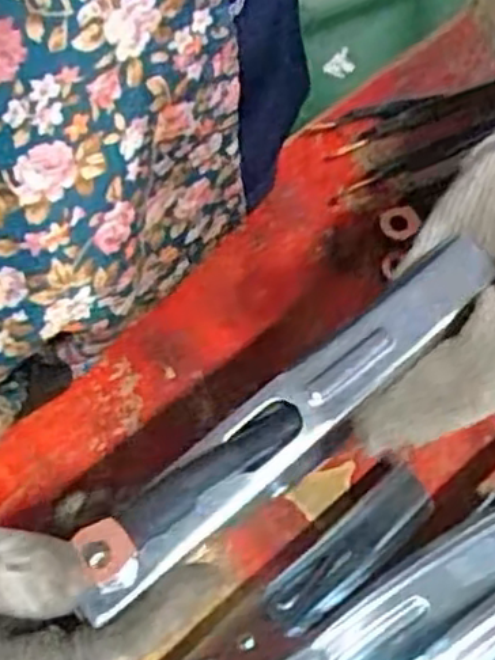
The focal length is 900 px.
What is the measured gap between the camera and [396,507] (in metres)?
0.354

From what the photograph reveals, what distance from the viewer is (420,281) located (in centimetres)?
29.5

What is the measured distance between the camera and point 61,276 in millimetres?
247

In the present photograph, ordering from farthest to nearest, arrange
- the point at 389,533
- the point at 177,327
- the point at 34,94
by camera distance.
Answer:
the point at 177,327 > the point at 389,533 > the point at 34,94

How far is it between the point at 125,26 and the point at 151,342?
18.7 centimetres

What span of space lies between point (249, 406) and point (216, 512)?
1.32 inches

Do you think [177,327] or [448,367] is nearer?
[448,367]

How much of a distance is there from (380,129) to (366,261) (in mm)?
67

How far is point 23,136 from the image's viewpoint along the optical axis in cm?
22.4

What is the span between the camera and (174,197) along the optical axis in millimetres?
297

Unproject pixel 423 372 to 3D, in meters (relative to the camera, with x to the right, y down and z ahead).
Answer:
(0.056, 0.014, 0.285)

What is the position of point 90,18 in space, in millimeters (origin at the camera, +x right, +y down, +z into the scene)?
(-38, -74, 217)

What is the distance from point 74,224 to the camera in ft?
0.792

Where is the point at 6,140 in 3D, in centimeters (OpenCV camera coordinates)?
(-6.0, -4.7, 22.3)

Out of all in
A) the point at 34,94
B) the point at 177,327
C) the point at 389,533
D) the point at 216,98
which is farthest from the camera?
the point at 177,327

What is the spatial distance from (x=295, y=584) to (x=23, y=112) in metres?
0.203

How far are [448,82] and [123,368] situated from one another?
0.732 feet

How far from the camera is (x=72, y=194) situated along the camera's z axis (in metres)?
0.236

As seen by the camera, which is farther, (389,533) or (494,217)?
(389,533)

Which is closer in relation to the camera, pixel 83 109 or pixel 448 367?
pixel 83 109

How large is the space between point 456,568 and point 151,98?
0.556 feet

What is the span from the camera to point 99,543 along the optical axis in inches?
9.56

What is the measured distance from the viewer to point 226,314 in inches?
15.68
